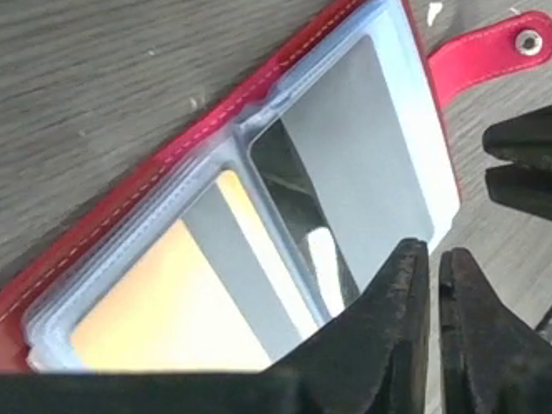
camera range to the spot at pixel (x=79, y=32) (centimetres) = 16
the spot at pixel (x=302, y=164) range from camera (centimetres) = 20
farther object (the spot at pixel (x=397, y=331) | the spot at pixel (x=324, y=122)) = spot at pixel (x=324, y=122)
the spot at pixel (x=184, y=57) camera distance (centimetres) = 18
viewer distance to the spot at pixel (x=544, y=166) (centimetres) = 17
the spot at pixel (x=499, y=126) depth estimate (centimetres) = 18
